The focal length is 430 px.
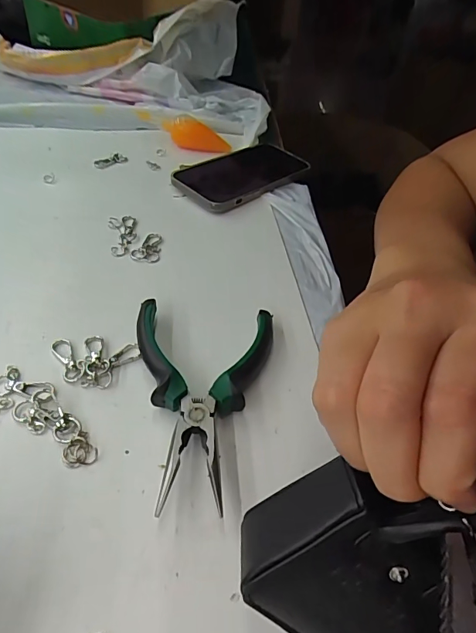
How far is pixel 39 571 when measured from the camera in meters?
0.210

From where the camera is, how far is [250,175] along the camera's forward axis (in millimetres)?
477

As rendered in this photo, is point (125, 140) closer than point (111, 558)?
No

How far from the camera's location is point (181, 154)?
1.680 feet

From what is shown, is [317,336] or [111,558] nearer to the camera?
[111,558]

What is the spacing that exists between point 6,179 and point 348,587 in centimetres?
47.1

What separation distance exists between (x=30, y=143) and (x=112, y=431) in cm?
39.9

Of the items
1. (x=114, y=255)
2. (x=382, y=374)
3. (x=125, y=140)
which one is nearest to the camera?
(x=382, y=374)

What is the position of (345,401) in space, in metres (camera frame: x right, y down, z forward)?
(0.034, 0.027, 0.137)

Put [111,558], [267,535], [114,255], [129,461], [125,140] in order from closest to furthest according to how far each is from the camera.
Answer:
[267,535] < [111,558] < [129,461] < [114,255] < [125,140]

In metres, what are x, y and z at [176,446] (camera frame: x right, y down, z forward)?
(-0.035, 0.073, 0.244)

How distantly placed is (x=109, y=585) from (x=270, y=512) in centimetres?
9.3

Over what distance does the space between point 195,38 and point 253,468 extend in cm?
64.5

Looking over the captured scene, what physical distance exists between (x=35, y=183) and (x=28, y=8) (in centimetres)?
41.8

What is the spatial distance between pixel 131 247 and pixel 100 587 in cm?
26.5

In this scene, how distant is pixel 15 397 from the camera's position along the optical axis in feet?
0.892

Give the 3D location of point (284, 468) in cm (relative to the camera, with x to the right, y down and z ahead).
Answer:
(2.8, 9.0, 25.6)

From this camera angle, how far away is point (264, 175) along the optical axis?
0.481 metres

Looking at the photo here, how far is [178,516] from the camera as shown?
23.1 cm

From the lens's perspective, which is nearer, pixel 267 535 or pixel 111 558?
pixel 267 535

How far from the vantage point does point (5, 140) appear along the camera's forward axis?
0.503 m

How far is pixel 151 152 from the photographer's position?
515mm

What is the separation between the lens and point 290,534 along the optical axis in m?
0.162
